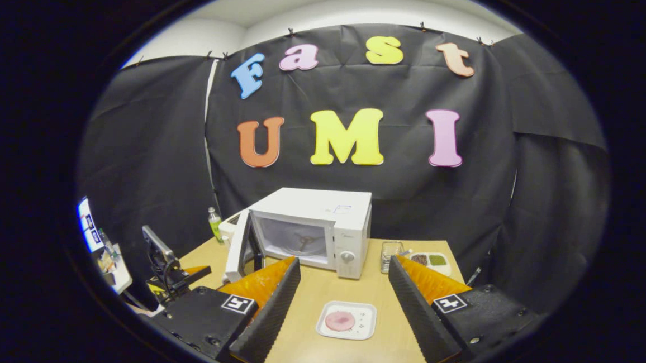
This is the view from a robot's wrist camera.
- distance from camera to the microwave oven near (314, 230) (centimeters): 62.9
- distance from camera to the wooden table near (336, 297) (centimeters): 44.8
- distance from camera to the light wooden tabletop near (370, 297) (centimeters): 42.9
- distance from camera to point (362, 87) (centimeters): 75.9
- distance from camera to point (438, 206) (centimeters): 74.1
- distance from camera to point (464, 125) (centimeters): 60.3
